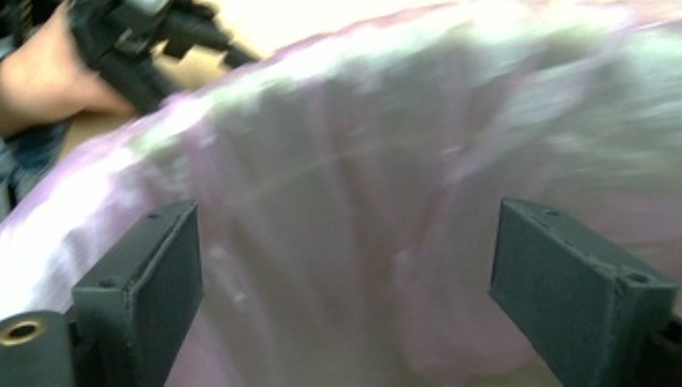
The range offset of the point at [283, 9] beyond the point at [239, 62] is 2.6 in.
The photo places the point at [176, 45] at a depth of 12.8 in.
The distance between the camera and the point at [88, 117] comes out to 14.0 in.
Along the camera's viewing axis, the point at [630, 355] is 2.7 in out.
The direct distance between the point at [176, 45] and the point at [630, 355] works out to 13.1 in.
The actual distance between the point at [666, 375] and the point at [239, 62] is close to 12.9 in.
